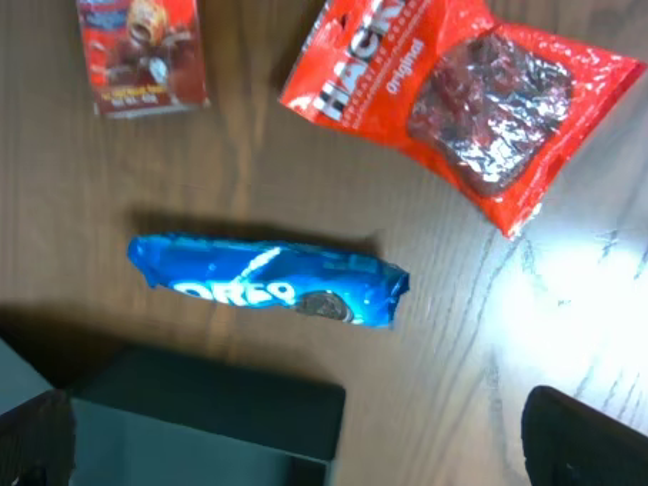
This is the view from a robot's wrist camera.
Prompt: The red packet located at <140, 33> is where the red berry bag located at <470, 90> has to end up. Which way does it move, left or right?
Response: left

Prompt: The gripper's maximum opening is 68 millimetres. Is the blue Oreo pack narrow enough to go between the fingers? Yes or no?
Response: yes

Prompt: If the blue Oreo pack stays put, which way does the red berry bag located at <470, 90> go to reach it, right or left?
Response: left

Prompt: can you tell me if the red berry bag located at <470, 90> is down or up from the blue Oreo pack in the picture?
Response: up

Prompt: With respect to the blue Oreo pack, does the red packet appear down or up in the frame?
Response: up

